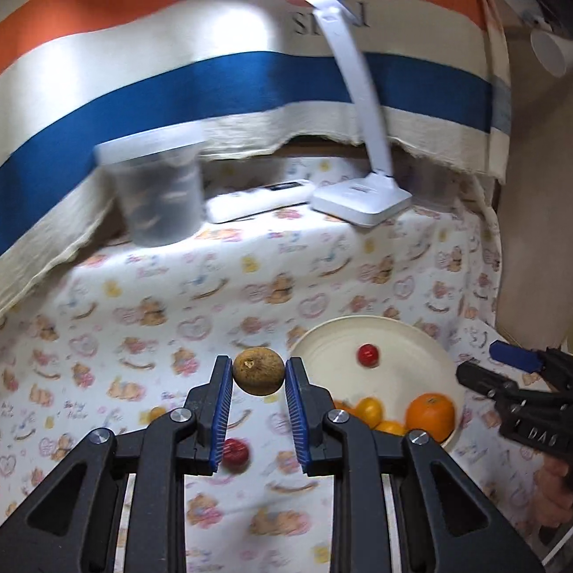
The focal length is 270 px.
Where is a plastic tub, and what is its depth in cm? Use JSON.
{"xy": [152, 168], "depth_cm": 19.2}
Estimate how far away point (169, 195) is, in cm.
21.5
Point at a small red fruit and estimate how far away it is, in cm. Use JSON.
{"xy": [368, 353], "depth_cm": 26.9}
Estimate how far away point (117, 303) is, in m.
0.24
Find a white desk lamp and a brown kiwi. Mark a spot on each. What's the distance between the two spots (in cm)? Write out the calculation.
White desk lamp: at (366, 202), depth ≈ 24.9 cm
Brown kiwi: at (258, 369), depth ≈ 11.3 cm
Offset across the image ≈ 16.8 cm
Depth offset = 24.9 − 11.3 = 13.6 cm
Distance = √(offset across the image² + depth offset²) = √(16.8² + 13.6²) = 21.6 cm
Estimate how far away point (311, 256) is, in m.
0.26
